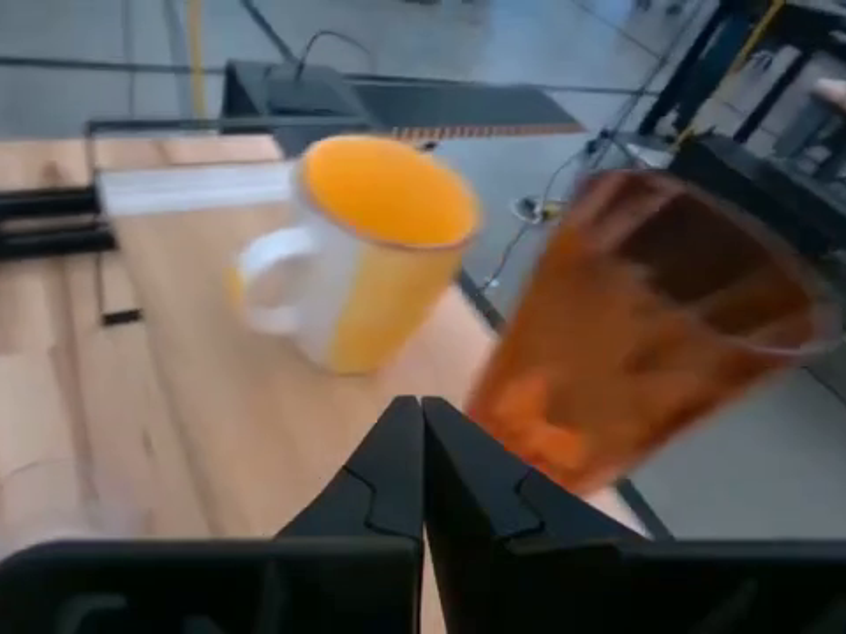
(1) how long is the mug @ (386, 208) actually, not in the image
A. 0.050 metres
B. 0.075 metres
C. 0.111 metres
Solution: C. 0.111 metres
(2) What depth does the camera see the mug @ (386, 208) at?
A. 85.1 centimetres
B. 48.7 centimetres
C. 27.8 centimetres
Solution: C. 27.8 centimetres
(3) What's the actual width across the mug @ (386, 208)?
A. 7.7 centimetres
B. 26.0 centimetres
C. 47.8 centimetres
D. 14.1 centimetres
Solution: A. 7.7 centimetres
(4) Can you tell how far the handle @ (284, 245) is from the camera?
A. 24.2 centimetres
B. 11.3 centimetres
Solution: A. 24.2 centimetres
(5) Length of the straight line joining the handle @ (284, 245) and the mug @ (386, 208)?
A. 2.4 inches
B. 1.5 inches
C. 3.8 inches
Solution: A. 2.4 inches
